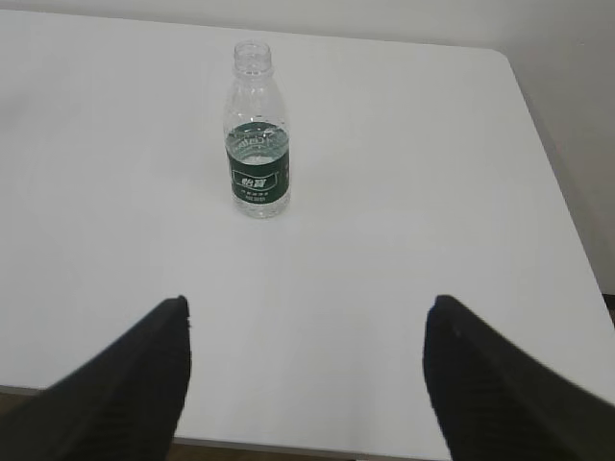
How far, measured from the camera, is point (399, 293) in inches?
17.16

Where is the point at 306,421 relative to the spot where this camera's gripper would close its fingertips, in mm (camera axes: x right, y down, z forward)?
(-2, 132, 237)

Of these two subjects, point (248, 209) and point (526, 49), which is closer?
point (248, 209)

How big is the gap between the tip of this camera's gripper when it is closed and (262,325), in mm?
298

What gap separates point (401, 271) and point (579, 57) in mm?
505

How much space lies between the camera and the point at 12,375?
36.9 centimetres

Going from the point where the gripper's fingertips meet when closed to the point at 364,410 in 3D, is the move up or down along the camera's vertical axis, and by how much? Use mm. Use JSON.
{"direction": "down", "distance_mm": 127}

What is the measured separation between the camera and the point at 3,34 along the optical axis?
68.0 centimetres

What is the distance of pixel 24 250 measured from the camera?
445 mm

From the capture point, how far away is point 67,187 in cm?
49.9

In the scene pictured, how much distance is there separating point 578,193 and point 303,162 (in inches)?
26.00

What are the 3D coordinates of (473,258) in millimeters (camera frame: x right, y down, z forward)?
(161, 45, 466)

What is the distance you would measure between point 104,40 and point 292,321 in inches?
20.36

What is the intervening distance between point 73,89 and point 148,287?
32.8 centimetres

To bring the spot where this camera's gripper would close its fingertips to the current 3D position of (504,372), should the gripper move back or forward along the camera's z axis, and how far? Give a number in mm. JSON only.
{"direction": "back", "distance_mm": 39}

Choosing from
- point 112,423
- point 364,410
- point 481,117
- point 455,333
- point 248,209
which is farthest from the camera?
point 481,117

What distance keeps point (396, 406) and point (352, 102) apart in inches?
15.38

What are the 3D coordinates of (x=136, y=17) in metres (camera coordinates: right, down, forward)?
(-0.273, -0.309, 0.750)

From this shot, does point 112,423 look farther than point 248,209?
No

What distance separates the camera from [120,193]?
0.498 m

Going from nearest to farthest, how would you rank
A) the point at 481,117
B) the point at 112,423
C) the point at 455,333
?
the point at 112,423 < the point at 455,333 < the point at 481,117

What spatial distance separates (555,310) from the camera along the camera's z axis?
43.2cm

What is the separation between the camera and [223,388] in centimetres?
37.1

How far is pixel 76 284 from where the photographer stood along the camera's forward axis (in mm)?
425

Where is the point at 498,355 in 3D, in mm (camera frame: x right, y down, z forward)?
(35, 26, 87)

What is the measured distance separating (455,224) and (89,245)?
36.6cm

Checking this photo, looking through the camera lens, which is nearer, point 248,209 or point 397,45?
point 248,209
